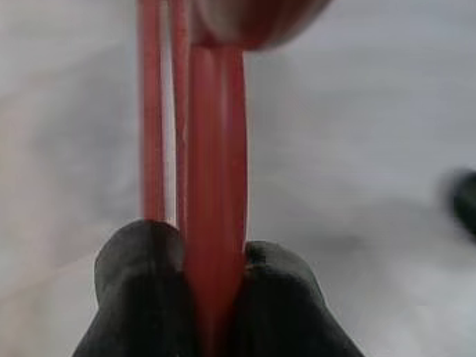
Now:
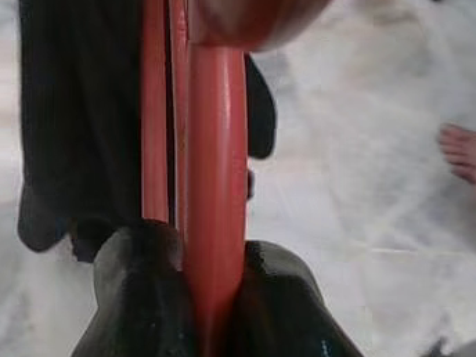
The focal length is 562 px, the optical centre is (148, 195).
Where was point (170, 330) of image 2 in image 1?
on the gripper
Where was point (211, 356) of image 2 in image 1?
on the gripper
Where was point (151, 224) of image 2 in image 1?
on the gripper
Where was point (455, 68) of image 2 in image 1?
out of view
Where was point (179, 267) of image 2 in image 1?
on the gripper
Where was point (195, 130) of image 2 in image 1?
on the gripper
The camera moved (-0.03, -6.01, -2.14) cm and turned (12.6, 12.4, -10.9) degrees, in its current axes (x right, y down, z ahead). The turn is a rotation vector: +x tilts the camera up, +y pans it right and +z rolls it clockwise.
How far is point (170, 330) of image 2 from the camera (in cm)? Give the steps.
Same point in image 1: it moves with the camera, so can't triangulate
Estimated depth ≈ 6.6 cm
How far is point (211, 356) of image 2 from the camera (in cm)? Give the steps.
Same point in image 1: it moves with the camera, so can't triangulate
Estimated depth ≈ 7.6 cm
